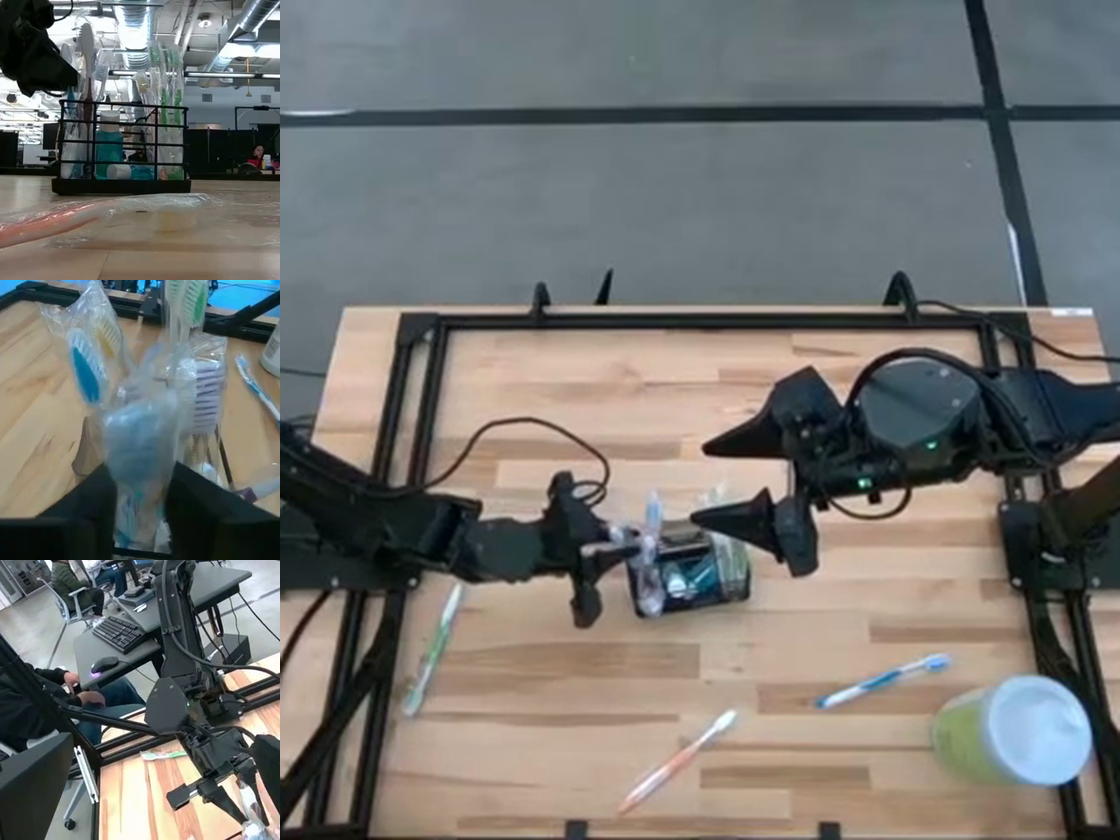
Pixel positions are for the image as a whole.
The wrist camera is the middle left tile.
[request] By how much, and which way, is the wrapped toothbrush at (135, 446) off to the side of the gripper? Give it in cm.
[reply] In the left-right direction, the wrapped toothbrush at (135, 446) is displaced from the claw by 0.4 cm left.
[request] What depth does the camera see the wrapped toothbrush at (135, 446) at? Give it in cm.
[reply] In camera coordinates, the wrapped toothbrush at (135, 446) has a depth of 8.2 cm.
